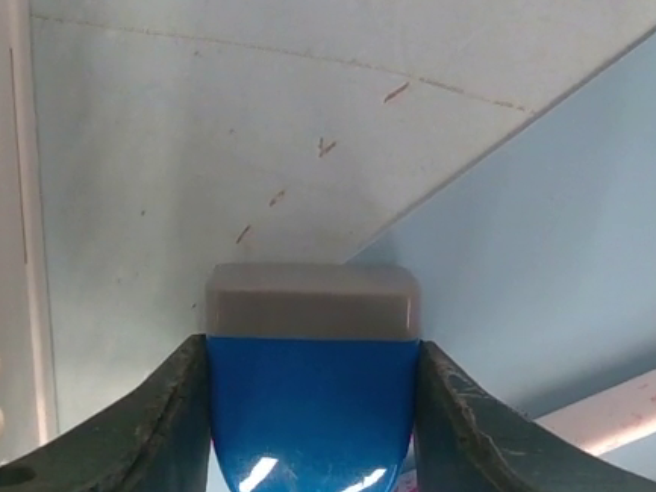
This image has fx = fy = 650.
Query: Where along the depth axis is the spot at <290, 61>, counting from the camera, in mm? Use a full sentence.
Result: The spot at <290, 61> has a depth from the camera of 139 mm.
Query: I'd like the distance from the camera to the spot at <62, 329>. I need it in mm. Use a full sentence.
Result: The camera sees the spot at <62, 329> at a depth of 148 mm.
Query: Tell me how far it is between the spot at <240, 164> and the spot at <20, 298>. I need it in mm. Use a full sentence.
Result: distance from the spot at <240, 164> to the spot at <20, 298> is roughly 55 mm
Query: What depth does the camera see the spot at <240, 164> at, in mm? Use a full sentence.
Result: The spot at <240, 164> is at a depth of 143 mm.
